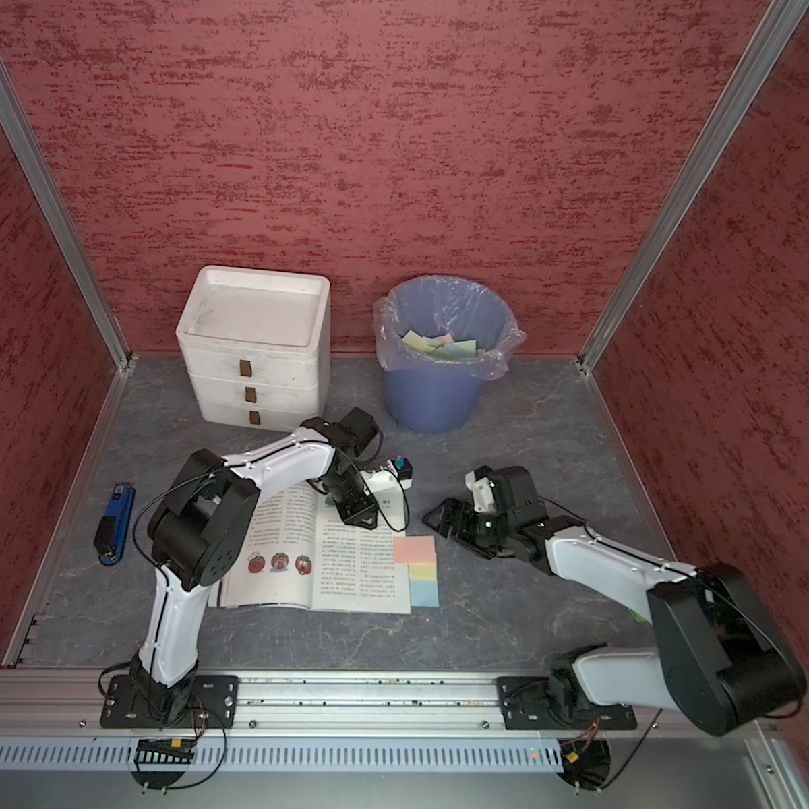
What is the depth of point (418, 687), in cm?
77.7
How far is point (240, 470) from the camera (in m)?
0.559
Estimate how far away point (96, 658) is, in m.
0.796
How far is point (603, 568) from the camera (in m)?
0.557
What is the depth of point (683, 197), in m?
0.921
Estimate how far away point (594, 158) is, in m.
0.887
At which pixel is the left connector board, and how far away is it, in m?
(147, 751), 0.736 m
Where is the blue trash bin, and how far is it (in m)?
(433, 395), 0.983 m
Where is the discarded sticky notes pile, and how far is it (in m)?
(442, 344), 1.061 m
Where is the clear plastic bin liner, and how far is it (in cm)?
(432, 323), 106.3 cm
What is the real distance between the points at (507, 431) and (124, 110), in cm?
97.2
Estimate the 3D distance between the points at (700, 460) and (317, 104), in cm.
93.1
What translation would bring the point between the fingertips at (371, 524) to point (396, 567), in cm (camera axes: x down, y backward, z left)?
7.1, 2.3, -4.3
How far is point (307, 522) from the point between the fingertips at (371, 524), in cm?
11.9
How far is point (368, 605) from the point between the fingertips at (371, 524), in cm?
13.8
